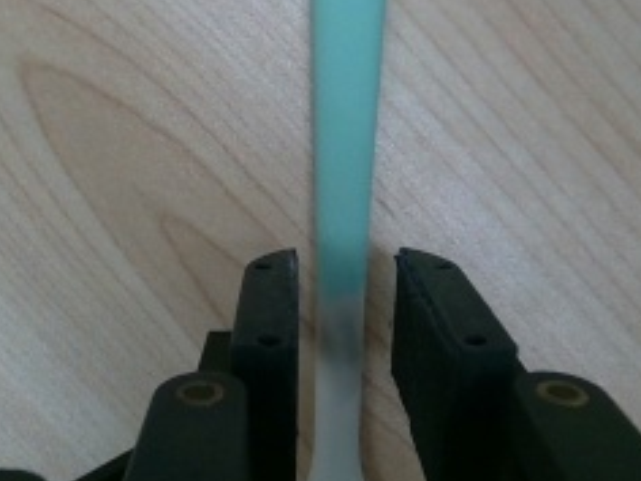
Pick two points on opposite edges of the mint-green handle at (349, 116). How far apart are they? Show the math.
Real size ≈ 1.1 cm
Edge pixels: (316, 116), (376, 116)
Apparent size = 376 - 316 = 60 px
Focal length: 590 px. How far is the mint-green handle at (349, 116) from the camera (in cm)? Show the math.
Distance from the camera = focal length × real size / apparent size = 590 × 1.1 / 60 = 10.8 cm
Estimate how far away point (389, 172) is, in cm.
11.7
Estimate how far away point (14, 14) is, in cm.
11.2
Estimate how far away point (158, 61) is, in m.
0.11
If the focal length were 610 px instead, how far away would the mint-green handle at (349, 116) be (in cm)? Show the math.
Distance from the camera = focal length × real size / apparent size = 610 × 1.1 / 60 = 11.2 cm
